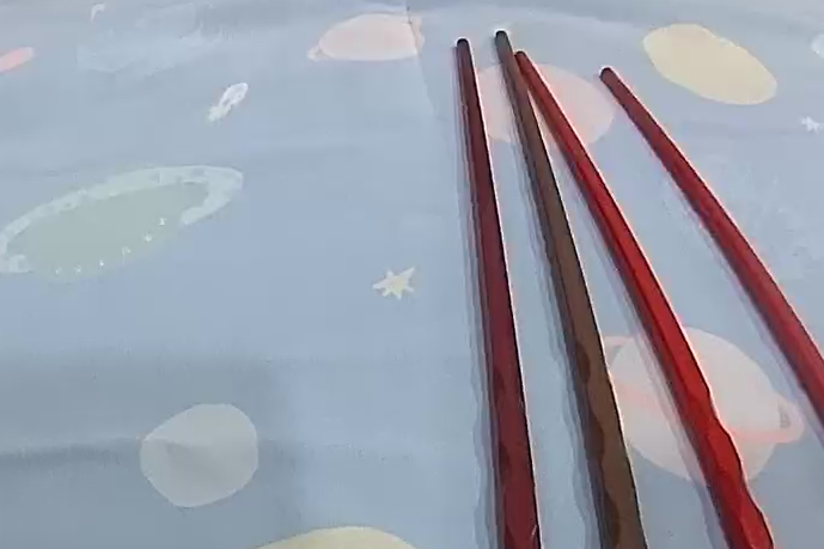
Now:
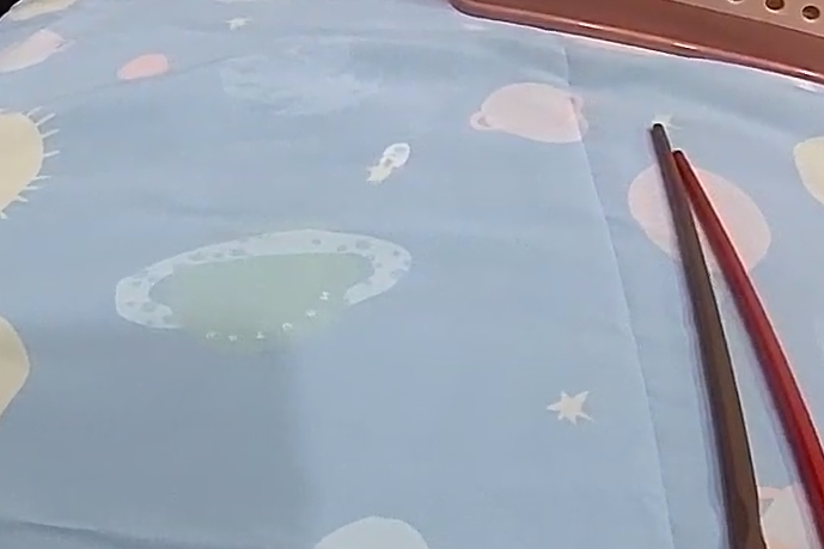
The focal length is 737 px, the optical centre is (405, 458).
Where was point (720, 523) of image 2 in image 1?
[562, 371]
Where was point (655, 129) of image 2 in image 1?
[498, 36]
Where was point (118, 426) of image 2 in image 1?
out of view
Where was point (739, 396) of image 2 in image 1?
[578, 256]
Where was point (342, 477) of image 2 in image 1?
[172, 373]
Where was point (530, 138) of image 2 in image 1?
[365, 60]
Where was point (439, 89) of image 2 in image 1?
[280, 33]
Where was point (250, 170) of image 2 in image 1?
[100, 129]
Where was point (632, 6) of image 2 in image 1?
out of view
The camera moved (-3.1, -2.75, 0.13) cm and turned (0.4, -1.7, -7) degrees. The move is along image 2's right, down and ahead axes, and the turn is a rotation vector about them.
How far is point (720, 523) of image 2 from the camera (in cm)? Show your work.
In image 1: (562, 371)
Lens distortion: too large to triangulate
Estimated depth ~ 15.5 cm
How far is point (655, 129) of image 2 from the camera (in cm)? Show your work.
In image 1: (498, 36)
Lens distortion: too large to triangulate
Estimated depth ~ 22.4 cm
